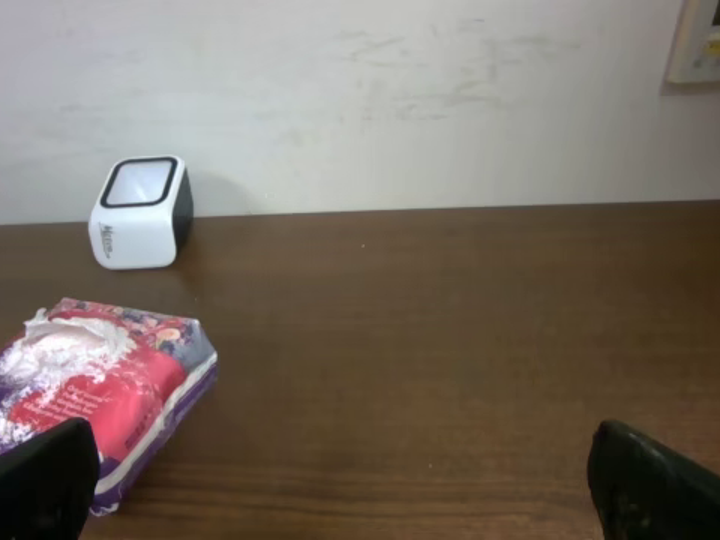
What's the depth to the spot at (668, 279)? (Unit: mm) 466 millimetres
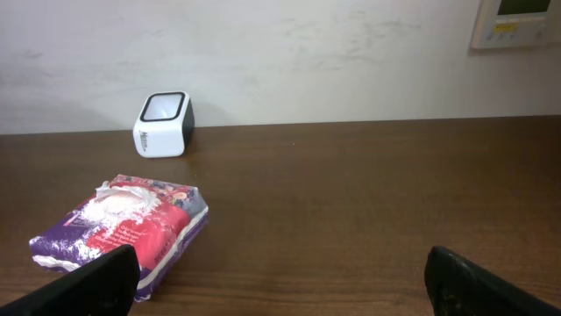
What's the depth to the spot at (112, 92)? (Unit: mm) 615 millimetres
